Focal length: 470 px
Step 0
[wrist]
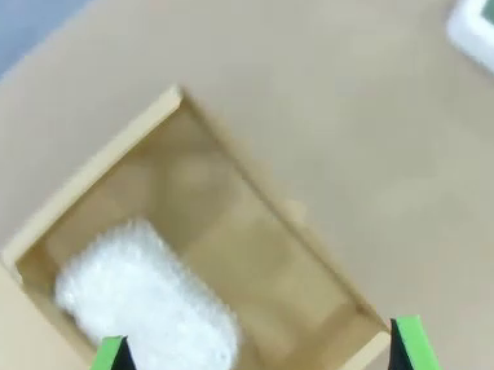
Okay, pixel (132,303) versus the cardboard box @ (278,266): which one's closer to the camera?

Pixel (132,303)

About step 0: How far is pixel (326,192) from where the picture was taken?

~41.0 centimeters

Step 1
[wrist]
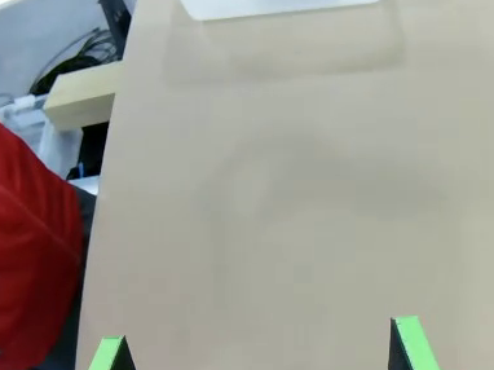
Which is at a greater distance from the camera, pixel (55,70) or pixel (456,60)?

Pixel (55,70)

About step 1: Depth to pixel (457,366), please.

~39.4 centimeters

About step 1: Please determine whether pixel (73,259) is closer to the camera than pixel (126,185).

Nope

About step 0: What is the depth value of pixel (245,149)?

~40.7 centimeters

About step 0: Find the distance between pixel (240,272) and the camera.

~40.5 centimeters

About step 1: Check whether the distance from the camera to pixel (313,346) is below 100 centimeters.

Yep

